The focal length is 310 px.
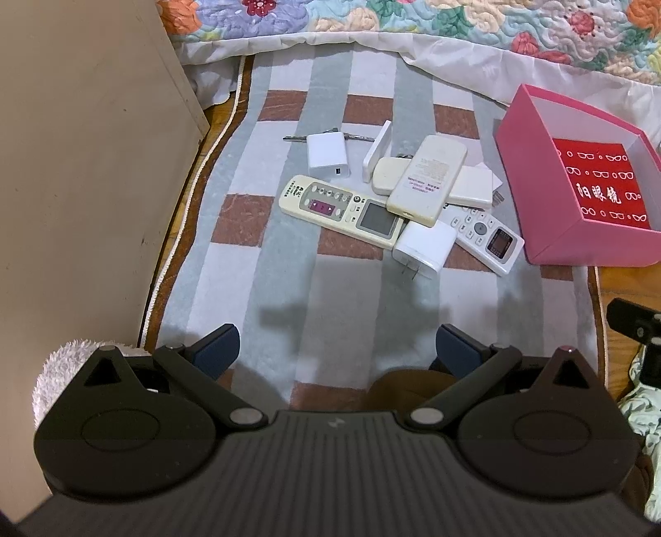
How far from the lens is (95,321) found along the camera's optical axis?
235mm

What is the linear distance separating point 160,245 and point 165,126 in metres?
0.153

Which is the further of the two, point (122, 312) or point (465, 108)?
point (465, 108)

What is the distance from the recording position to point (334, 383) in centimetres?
28.3

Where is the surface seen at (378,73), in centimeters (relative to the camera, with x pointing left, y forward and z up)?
(-7.3, 43.3, 29.2)

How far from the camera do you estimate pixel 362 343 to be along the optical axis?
0.296m

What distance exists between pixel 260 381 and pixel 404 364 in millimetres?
145

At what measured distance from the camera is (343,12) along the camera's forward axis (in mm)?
350

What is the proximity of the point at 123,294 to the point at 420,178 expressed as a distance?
349 millimetres

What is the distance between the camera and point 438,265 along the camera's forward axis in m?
0.293

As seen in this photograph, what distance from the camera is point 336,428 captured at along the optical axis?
2.23 inches

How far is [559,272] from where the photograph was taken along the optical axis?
12.19 inches

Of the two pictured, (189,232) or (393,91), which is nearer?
(189,232)

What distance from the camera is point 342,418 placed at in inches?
2.36

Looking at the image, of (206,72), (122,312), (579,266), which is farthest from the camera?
(206,72)

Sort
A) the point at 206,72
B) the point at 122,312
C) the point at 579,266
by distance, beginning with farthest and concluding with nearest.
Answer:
1. the point at 206,72
2. the point at 579,266
3. the point at 122,312

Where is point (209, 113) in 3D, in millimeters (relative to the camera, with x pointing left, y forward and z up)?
(212, 458, 241)

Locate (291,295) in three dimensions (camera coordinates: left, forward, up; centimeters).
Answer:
(4.3, 31.9, -4.3)

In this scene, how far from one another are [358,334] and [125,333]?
260mm

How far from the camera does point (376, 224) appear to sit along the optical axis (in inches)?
13.01

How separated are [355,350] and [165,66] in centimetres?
40.7

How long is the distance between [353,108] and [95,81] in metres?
0.353

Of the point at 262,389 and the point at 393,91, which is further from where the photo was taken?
the point at 393,91
